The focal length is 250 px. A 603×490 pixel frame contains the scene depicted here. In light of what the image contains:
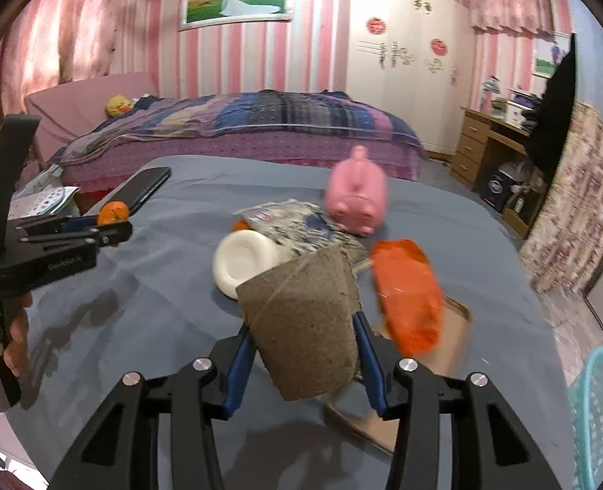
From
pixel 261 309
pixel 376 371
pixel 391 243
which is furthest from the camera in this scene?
pixel 391 243

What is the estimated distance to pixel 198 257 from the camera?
245 mm

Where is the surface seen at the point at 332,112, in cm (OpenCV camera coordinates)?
(14.5, -63.5, 106.3)

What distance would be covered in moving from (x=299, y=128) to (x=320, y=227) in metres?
0.93

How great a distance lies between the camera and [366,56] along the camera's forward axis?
187.8 cm

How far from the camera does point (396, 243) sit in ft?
0.88

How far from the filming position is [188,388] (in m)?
0.06

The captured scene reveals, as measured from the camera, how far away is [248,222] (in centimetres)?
23.2

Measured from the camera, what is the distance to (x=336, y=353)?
9.7cm

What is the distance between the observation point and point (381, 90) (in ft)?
6.89

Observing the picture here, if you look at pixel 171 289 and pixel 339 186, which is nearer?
pixel 171 289

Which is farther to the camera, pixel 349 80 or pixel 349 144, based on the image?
pixel 349 80

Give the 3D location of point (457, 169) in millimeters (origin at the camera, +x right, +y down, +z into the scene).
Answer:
(1536, -753, 2023)

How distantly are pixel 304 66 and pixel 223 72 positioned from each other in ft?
3.17

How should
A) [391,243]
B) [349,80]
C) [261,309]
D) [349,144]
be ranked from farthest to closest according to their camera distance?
[349,80] → [349,144] → [391,243] → [261,309]

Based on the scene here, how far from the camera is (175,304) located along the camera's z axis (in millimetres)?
196

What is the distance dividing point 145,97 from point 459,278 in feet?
9.38

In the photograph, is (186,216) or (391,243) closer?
(391,243)

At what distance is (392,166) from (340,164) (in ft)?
3.30

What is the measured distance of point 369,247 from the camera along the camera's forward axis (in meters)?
0.27

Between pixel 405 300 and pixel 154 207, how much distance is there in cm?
35.0

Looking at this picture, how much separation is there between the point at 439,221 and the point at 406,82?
2563 mm

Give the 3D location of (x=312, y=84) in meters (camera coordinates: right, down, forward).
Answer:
(0.124, -1.945, 2.549)
